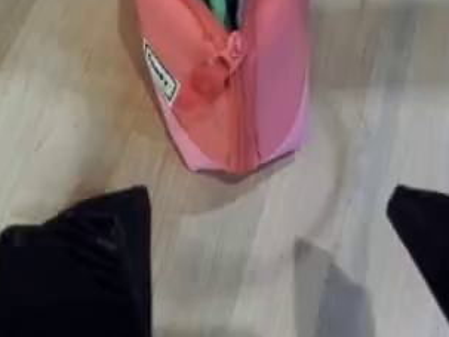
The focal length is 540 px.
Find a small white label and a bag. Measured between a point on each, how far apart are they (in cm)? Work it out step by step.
Small white label: at (168, 83), depth ≈ 30.1 cm
Bag: at (230, 74), depth ≈ 25.4 cm
Offset in the image plane ≈ 2.8 cm
Depth offset = 30.1 - 25.4 = 4.7 cm
Distance = √(offset in the image plane² + depth offset²) = √(2.8² + 4.7²) = 5.5 cm
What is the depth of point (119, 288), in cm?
14.6
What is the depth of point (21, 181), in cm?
31.6
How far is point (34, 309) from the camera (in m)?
0.136
